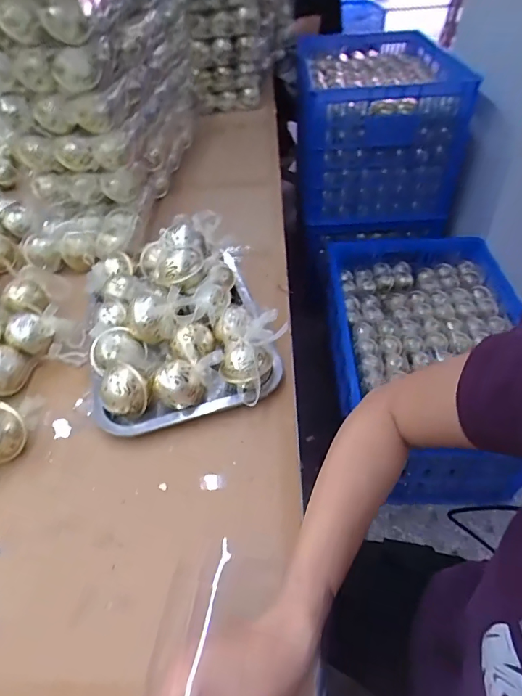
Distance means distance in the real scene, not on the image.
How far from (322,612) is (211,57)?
4.001ft

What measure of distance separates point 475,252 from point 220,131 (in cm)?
87.4

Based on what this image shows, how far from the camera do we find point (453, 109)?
1.263 m

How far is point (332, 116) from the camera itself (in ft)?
4.240

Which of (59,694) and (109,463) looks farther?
(109,463)

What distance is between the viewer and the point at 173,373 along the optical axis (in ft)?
1.493

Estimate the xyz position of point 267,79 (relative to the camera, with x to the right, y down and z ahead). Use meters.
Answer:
(0.018, -0.767, 1.239)

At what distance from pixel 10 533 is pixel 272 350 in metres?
0.316

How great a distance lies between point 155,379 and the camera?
0.466m

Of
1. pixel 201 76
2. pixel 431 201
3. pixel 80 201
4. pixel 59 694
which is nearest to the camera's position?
pixel 59 694

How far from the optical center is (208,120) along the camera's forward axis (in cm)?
114.7

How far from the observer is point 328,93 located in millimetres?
1239

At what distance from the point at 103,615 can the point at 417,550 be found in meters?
0.425

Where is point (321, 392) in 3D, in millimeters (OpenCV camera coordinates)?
(268, 196, 1939)

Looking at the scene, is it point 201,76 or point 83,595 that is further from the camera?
point 201,76

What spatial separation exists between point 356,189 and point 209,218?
0.963 m

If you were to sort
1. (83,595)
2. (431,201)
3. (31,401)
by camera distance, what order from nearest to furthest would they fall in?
(83,595) < (31,401) < (431,201)

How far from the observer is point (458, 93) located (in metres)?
1.223

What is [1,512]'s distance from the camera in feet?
1.353

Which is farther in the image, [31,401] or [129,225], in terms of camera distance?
[129,225]

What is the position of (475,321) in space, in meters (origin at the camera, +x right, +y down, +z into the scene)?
(0.590, -0.072, 1.201)

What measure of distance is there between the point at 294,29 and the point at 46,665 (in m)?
2.225

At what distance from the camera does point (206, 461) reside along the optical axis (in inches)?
17.23
